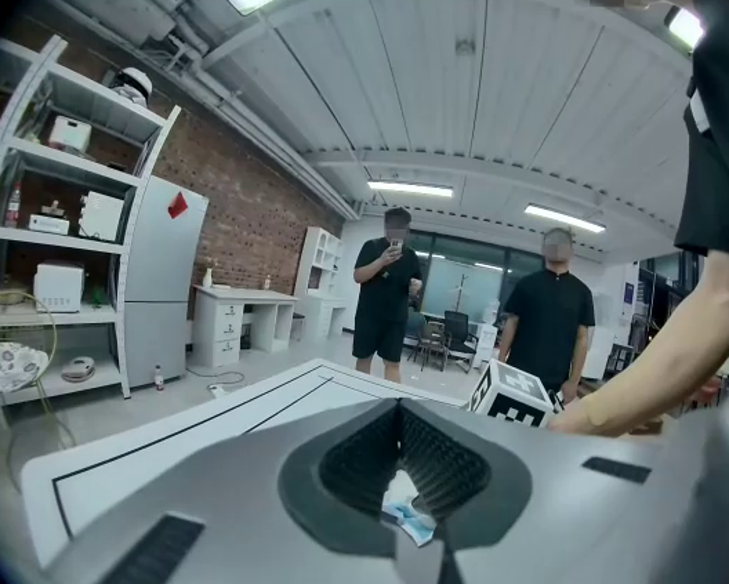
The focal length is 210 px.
<question>I want to know how far the surface at (267,198) is from the surface at (441,142).
A: 2.37 m
B: 1.63 m
C: 1.12 m</question>
<answer>A</answer>
<question>Which sits in front relative to the camera, the surface at (341,401) or the surface at (441,142)?
A: the surface at (441,142)
B: the surface at (341,401)</question>
<answer>B</answer>
<question>Tell me the distance from the viewpoint to the surface at (267,198).
A: 2.72 m
B: 5.55 m</question>
<answer>A</answer>
